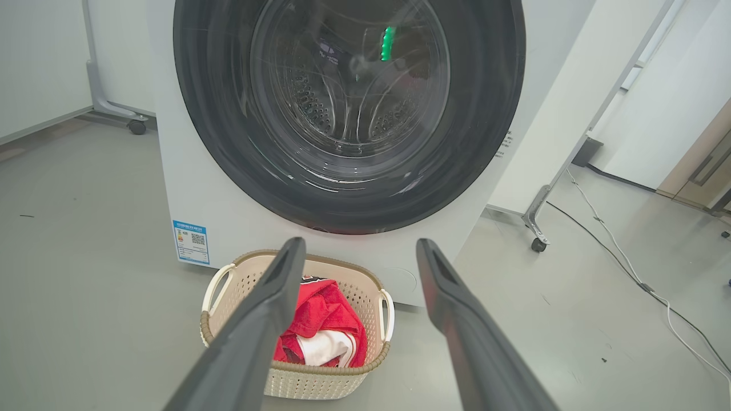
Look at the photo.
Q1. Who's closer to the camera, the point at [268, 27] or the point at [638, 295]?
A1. The point at [268, 27].

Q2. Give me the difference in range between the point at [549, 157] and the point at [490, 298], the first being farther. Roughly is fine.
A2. About 6 inches.

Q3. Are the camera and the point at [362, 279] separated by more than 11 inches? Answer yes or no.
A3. Yes.

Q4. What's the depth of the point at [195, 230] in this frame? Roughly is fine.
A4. About 21 inches.

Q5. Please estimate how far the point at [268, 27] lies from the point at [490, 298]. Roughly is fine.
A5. About 35 inches.

